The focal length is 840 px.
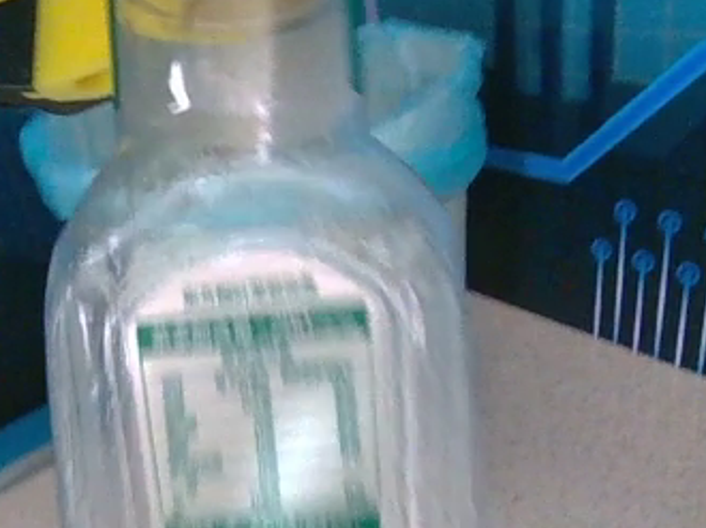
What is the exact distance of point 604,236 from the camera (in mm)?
719

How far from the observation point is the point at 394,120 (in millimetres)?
421

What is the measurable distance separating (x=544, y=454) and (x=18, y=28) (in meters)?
0.55

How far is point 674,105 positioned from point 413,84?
20.1cm

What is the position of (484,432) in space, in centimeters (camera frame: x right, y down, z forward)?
(10.0, 13.2, 66.2)

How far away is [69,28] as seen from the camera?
0.511 feet

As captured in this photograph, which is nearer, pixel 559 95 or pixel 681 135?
pixel 681 135

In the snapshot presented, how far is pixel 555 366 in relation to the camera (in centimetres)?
73.0

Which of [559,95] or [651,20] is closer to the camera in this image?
[651,20]

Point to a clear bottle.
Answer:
(277, 490)

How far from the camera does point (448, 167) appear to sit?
453 millimetres

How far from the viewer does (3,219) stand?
69.6 centimetres

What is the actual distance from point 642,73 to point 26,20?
1.842ft

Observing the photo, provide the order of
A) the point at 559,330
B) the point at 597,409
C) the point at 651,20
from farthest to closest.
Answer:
the point at 559,330, the point at 597,409, the point at 651,20

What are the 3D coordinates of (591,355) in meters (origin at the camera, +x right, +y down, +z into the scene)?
(0.200, 0.079, 0.738)

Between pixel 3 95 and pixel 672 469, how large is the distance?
0.56m

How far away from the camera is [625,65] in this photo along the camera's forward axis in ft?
2.13

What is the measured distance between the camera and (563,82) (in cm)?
69.0
